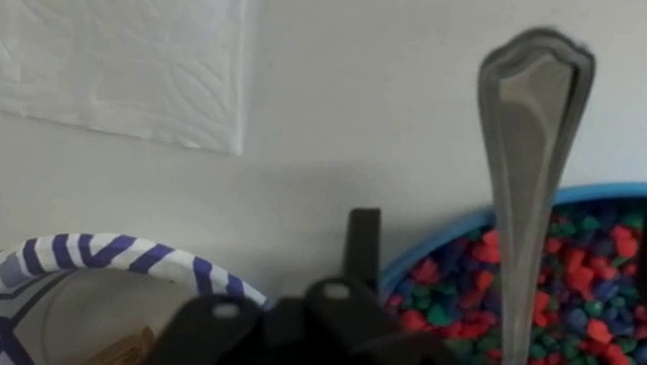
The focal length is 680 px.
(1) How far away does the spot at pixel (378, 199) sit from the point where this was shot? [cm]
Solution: 23.5 centimetres
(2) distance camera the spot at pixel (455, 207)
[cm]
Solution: 23.1 centimetres
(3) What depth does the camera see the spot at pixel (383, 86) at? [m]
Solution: 0.218 metres
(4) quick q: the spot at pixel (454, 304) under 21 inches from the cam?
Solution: yes
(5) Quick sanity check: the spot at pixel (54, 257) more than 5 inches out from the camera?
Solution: yes
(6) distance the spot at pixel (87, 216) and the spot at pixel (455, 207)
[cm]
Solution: 13.5 centimetres
